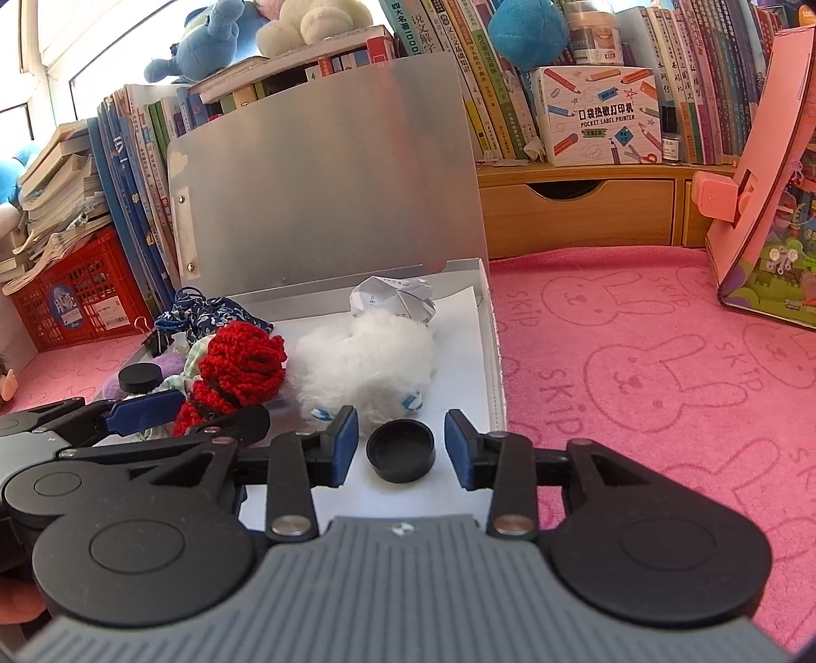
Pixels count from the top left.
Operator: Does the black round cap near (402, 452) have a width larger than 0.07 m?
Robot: No.
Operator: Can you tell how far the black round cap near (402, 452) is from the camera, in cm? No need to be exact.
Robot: About 18 cm.
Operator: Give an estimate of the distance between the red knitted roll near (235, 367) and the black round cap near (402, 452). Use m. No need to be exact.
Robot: About 0.10 m.
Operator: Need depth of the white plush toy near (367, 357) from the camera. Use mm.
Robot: About 192 mm.
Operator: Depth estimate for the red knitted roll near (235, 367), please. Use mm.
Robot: About 183 mm.
